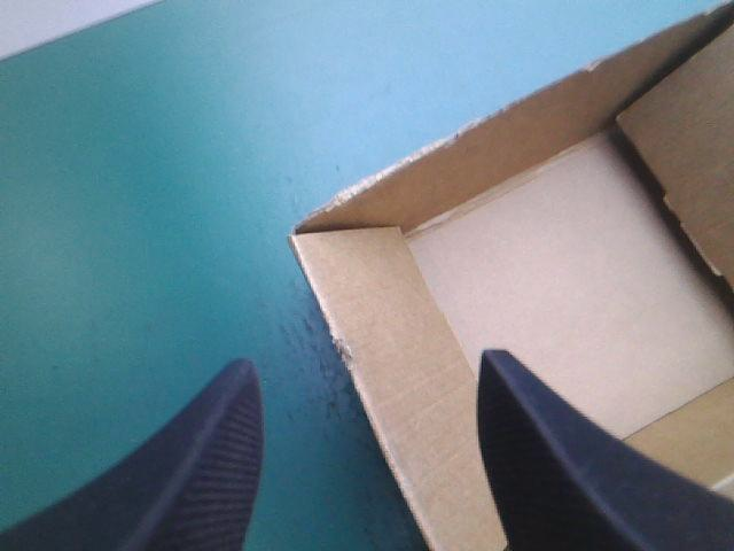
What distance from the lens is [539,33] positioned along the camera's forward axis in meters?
0.432

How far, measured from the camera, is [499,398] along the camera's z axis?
10.2cm

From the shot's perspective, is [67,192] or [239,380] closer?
[239,380]

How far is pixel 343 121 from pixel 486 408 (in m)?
0.339

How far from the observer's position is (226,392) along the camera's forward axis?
99mm

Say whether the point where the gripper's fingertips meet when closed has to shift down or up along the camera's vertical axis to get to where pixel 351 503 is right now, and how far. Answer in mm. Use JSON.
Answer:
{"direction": "down", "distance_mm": 128}

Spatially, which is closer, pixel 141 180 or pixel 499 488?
pixel 499 488

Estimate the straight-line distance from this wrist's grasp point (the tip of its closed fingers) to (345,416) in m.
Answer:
0.263

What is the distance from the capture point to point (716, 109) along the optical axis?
311mm

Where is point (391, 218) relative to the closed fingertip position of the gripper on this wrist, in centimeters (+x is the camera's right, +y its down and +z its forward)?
(1.5, -4.8, 21.1)

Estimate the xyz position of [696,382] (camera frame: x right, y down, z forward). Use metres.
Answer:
(0.211, 0.086, 0.362)

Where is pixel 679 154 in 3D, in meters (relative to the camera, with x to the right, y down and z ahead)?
(0.191, -0.056, 0.346)

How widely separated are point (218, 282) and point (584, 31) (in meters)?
0.328

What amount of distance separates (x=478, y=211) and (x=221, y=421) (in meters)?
0.329

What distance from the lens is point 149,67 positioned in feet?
1.461

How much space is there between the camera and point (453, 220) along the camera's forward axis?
0.399 metres

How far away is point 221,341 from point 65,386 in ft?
0.355

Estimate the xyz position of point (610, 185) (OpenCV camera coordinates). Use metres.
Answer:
(0.173, -0.043, 0.398)

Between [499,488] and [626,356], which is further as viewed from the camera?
[626,356]

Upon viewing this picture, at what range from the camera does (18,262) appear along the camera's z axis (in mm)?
411

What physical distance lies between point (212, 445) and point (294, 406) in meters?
0.297

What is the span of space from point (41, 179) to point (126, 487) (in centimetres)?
41.7

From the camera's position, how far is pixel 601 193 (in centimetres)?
39.7

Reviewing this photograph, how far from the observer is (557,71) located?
42.3cm

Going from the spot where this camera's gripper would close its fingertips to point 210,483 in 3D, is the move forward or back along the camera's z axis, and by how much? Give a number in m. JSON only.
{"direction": "back", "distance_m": 0.034}
